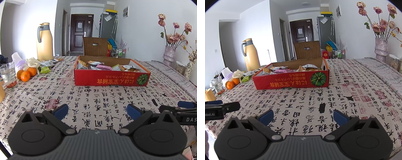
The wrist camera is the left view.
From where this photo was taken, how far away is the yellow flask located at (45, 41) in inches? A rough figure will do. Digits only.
22
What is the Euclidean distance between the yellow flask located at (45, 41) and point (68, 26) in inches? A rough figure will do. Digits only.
163
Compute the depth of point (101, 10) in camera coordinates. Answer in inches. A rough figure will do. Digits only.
145
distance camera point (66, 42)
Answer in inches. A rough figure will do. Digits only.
148
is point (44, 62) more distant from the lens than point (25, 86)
yes
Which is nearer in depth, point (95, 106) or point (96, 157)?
point (96, 157)
